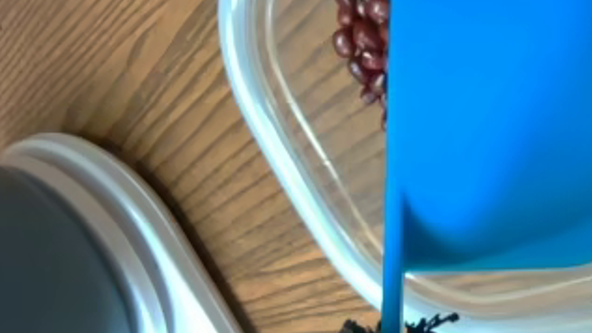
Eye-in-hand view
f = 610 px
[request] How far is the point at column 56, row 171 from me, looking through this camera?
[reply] It's about 30.6 cm away.
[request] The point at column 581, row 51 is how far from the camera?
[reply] Looks like 8.7 cm.
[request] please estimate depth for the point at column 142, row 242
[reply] The depth is 30.0 cm.
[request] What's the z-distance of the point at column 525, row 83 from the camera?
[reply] 8.7 cm, roughly.
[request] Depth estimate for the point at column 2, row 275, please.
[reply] Maybe 24.7 cm.
